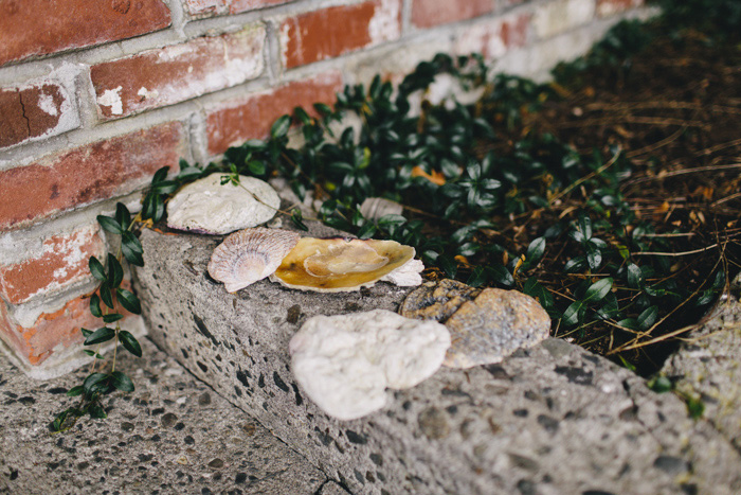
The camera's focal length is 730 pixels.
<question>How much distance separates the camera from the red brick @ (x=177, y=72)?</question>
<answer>67.9 cm</answer>
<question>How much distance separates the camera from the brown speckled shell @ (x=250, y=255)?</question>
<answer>62.3 cm</answer>
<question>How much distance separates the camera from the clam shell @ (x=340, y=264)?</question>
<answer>63.5 cm</answer>
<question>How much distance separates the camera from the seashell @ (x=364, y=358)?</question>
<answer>53.8 cm</answer>
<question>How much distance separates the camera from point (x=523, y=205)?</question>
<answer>77.8 cm</answer>
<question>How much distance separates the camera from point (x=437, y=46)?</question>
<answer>93.5 cm</answer>
